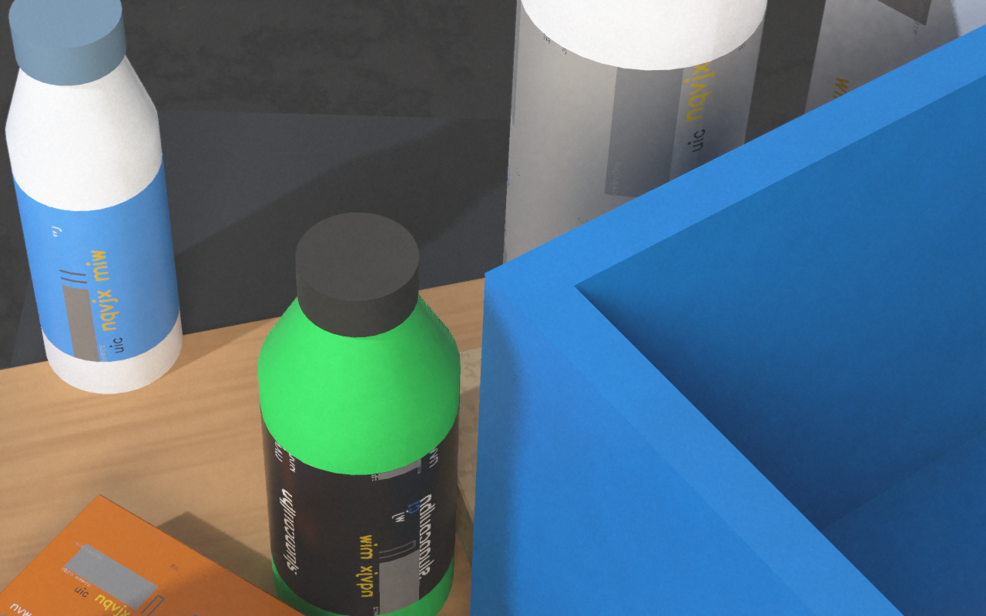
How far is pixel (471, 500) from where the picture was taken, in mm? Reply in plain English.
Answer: 597 mm, roughly.
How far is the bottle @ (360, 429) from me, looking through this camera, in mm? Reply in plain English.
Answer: It's roughly 522 mm from the lens.
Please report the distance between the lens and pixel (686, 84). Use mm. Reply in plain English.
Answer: Pixel (686, 84) sits about 568 mm away.
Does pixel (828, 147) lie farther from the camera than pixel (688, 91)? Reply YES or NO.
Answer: NO.
